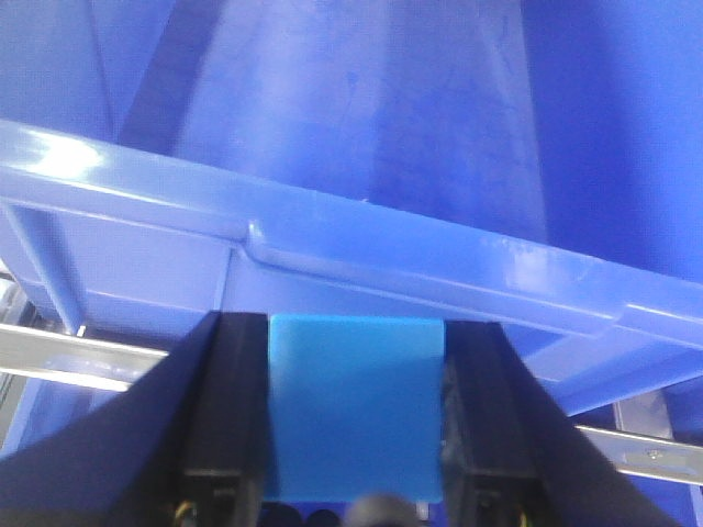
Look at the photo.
Is there a blue block in this image?
yes
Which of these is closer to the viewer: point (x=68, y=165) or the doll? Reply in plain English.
The camera can't see the doll from here.
Quick one: depth of point (x=280, y=53)? Reply in plain English.
In this image, the depth of point (x=280, y=53) is roughly 43.3 centimeters.
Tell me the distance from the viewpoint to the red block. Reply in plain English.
I can't answer that: there isn't a red block in the photo.
Would you say point (x=244, y=154) sits under 73 centimeters away from the camera?
yes
